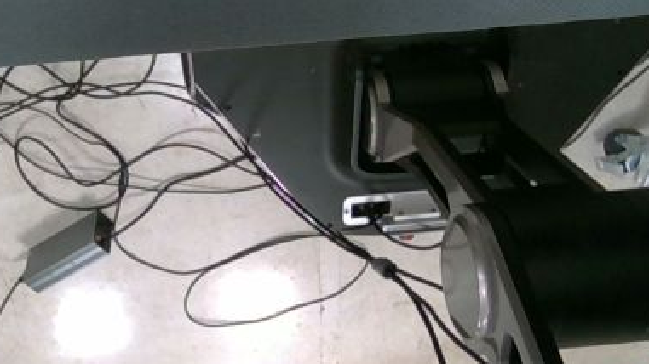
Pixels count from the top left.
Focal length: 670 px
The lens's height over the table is 180 millimeters.
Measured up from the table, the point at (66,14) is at 0 millimeters.
